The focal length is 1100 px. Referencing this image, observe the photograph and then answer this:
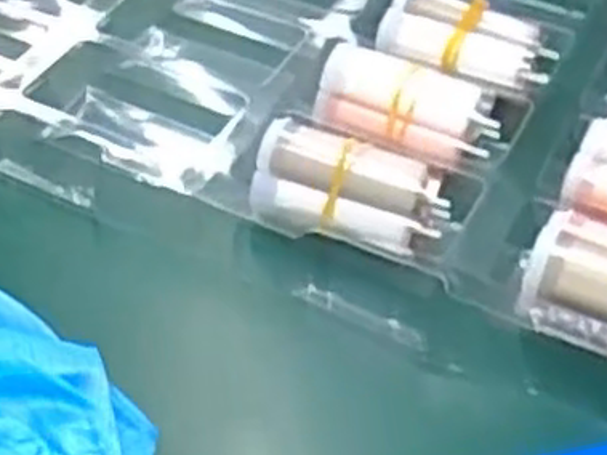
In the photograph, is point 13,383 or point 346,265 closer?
point 13,383

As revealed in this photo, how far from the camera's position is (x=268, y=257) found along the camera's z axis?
427mm

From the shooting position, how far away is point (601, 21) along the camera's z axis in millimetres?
515

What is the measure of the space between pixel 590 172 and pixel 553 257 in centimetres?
5.1

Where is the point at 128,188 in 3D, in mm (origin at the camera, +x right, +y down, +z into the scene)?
(-70, -16, 440)

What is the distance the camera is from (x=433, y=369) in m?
0.39

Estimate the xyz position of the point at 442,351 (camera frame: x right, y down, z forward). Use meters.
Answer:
(0.046, 0.042, 0.390)

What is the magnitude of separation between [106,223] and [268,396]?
0.09 meters

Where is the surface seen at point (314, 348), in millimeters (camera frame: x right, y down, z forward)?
(3, 44, 414)

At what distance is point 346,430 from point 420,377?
35 millimetres

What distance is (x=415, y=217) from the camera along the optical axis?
0.41 m

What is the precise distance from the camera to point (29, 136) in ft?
1.50

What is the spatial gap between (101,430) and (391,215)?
168 millimetres

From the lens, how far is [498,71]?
46.8 cm

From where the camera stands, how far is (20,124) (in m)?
0.46

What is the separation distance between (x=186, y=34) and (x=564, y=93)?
0.596ft

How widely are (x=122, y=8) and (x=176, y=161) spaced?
4.94 inches

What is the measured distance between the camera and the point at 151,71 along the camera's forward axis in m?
0.48

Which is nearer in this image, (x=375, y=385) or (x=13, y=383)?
(x=13, y=383)

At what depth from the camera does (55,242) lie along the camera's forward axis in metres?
0.44
